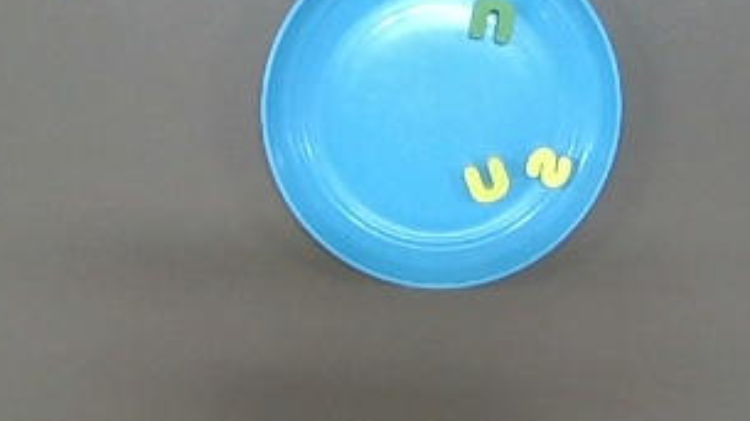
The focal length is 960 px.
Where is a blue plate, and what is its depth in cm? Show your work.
Pixel: (362, 121)
Endpoints: (261, 109), (620, 109)
Span in the image = 620 - 261 = 359 px
True span ≈ 19.6 cm
Distance = focal length · true span / span in the image = 960 · 19.6 / 359 = 52.4 cm
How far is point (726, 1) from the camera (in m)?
0.525
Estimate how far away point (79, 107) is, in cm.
55.2
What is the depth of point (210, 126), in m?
0.552
